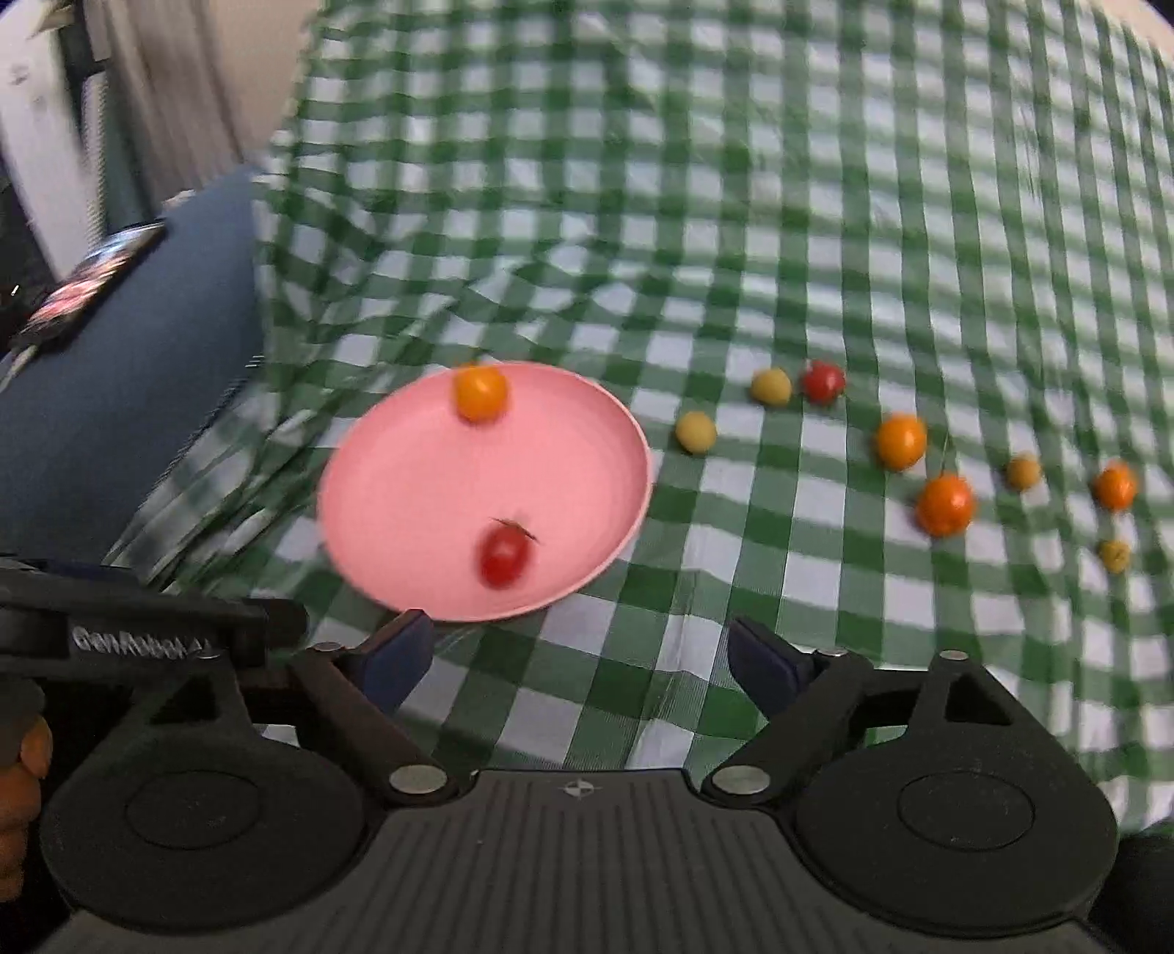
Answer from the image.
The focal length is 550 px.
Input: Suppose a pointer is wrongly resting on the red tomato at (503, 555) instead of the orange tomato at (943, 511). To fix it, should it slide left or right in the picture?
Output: right
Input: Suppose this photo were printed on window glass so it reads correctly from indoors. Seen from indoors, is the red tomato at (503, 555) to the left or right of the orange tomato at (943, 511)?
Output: left
